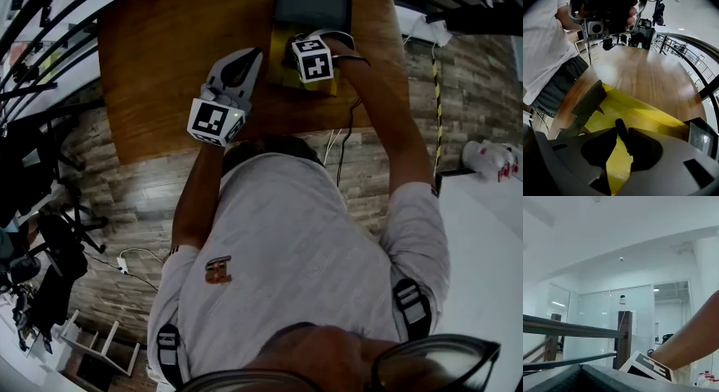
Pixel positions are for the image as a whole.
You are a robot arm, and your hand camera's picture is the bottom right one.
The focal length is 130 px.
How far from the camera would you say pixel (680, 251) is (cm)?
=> About 417.6 cm from the camera.
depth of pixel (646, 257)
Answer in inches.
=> That's 178.8 in.
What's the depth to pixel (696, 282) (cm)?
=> Pixel (696, 282) sits about 380.7 cm away.
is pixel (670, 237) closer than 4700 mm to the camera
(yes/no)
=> Yes.
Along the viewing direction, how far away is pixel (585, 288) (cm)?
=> The camera is 514.9 cm from pixel (585, 288).
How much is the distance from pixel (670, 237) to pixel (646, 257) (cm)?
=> Roughly 256.4 cm in a straight line.
